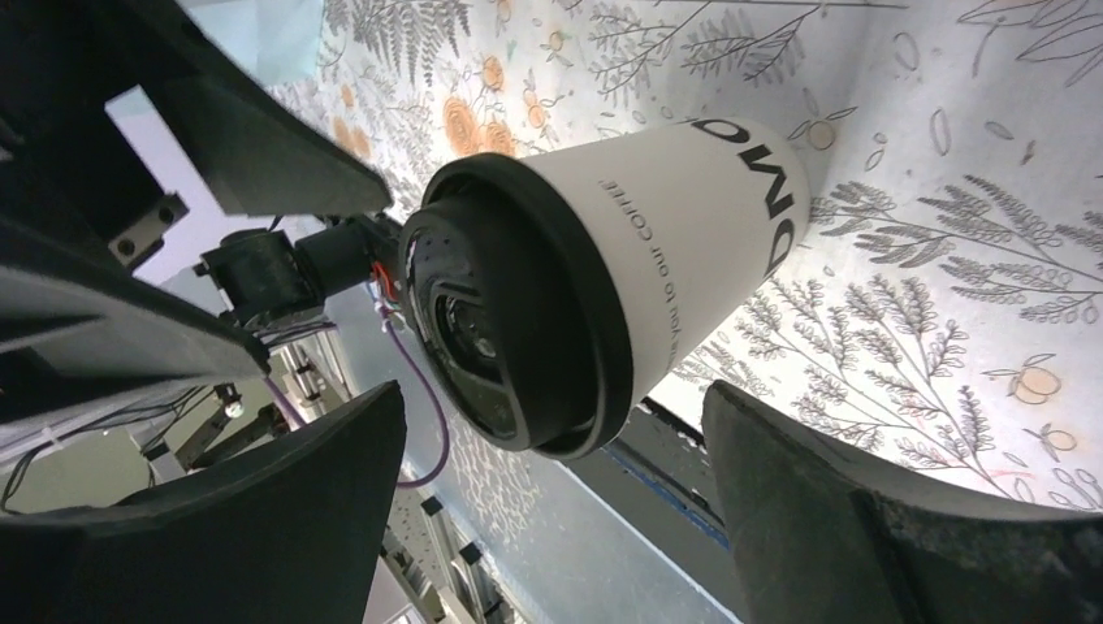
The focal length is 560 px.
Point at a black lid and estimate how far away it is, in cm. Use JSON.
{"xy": [515, 304], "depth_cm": 12.9}
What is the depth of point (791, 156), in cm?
19.2
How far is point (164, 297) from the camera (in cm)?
13.4
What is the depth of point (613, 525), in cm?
42.7
